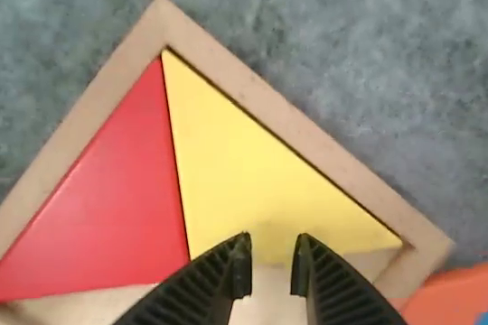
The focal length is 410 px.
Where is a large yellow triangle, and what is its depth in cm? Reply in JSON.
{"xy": [244, 174], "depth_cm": 12.5}
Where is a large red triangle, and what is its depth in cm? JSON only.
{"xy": [98, 191], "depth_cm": 12.3}
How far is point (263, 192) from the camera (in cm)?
12.7
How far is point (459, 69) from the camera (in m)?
0.14
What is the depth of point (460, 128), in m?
0.14
